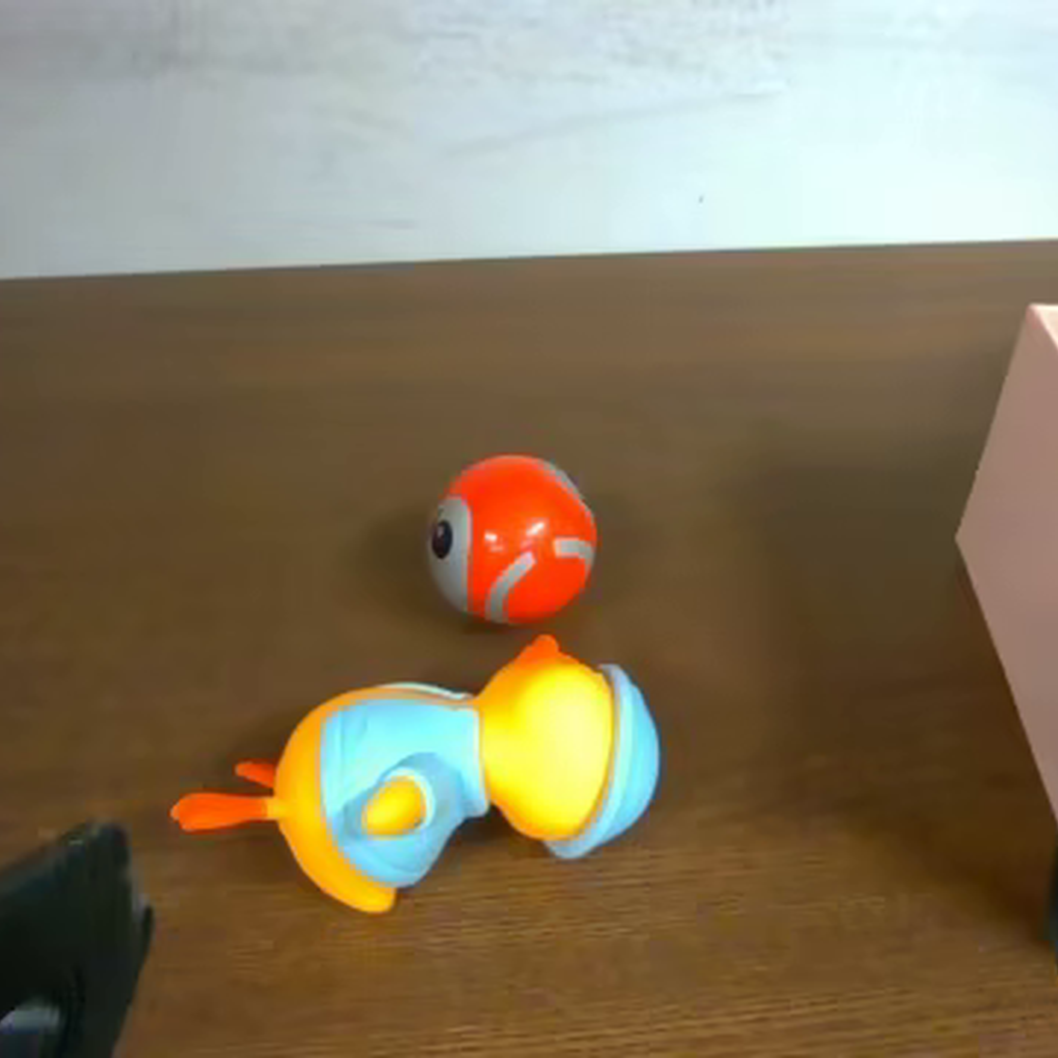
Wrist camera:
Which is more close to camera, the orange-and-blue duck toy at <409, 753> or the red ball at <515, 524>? orange-and-blue duck toy
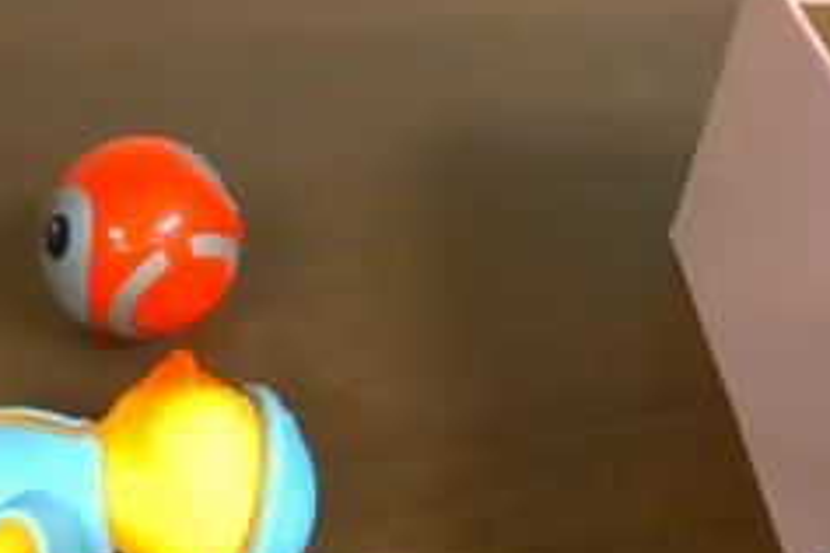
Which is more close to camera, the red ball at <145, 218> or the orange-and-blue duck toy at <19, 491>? orange-and-blue duck toy
